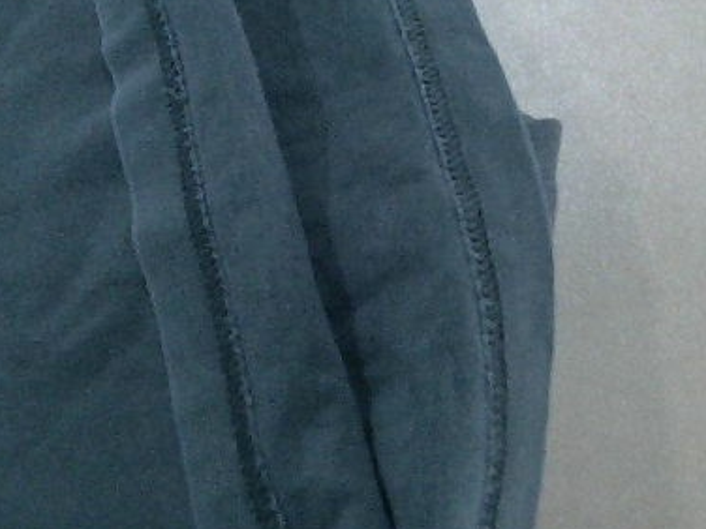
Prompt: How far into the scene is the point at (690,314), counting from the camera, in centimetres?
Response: Roughly 19.0 centimetres.

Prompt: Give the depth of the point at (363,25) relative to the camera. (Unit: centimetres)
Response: Roughly 21.6 centimetres.

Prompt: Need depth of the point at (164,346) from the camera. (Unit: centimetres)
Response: Roughly 19.6 centimetres.

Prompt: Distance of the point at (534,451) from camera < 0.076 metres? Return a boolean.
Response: False

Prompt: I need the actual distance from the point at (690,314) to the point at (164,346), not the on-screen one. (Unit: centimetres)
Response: Roughly 11.6 centimetres.

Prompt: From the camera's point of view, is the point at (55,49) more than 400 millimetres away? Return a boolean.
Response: False

